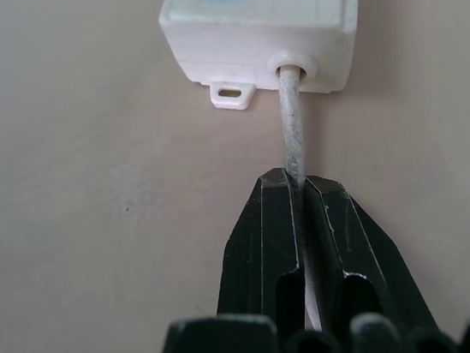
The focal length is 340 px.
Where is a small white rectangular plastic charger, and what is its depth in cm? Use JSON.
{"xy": [252, 9], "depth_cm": 9.8}
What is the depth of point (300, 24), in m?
0.10
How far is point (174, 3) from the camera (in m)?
0.11
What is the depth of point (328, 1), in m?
0.10
